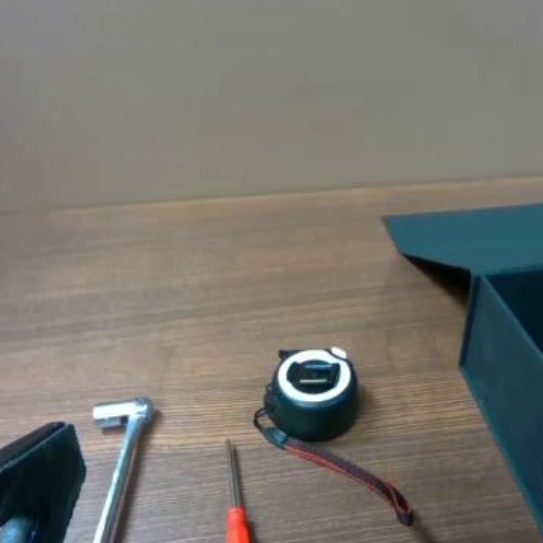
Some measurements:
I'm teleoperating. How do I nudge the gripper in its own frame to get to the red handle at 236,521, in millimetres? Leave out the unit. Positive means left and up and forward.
(40, -147, 94)
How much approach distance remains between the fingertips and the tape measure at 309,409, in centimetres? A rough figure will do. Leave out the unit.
15
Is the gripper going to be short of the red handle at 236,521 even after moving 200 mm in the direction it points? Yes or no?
no
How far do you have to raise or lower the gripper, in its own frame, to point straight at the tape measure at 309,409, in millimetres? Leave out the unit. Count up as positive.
-123
